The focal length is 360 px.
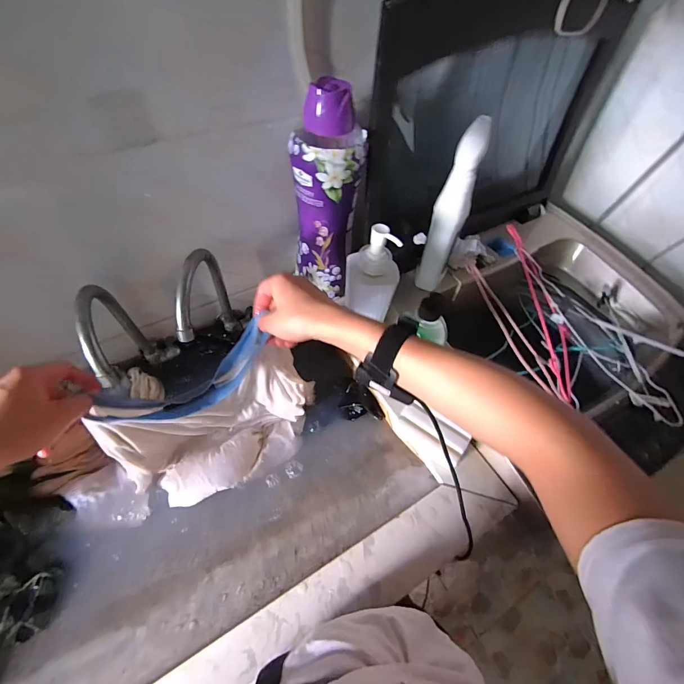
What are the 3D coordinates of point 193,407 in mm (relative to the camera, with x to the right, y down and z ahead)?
(-180, 79, 432)

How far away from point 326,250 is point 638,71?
759 millimetres

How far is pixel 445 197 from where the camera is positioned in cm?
53.2

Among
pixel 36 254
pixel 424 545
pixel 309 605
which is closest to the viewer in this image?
pixel 309 605

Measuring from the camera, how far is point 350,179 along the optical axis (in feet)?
1.667

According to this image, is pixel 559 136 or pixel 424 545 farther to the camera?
pixel 559 136

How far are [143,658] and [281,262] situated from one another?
607 millimetres

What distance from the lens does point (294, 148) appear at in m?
0.484

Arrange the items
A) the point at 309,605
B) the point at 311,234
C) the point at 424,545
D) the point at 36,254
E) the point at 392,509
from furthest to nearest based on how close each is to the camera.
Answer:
the point at 36,254
the point at 311,234
the point at 392,509
the point at 424,545
the point at 309,605

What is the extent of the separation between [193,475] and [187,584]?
0.138 meters

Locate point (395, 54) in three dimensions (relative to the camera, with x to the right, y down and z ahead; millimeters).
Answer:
(66, -357, 442)

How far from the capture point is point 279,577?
47.1 cm

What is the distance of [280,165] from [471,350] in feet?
1.838

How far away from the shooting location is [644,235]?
858mm

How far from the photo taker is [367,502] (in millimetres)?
541

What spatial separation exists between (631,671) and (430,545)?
1.110 ft

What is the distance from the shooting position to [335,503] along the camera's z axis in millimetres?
546

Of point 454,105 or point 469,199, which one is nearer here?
point 469,199

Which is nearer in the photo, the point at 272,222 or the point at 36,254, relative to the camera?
the point at 272,222

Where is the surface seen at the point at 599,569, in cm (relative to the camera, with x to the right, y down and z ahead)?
(13.5, 11.9, 18.7)

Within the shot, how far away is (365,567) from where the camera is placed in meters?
0.451

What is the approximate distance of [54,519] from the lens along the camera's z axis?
0.522 meters

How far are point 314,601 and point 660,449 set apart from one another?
0.558m
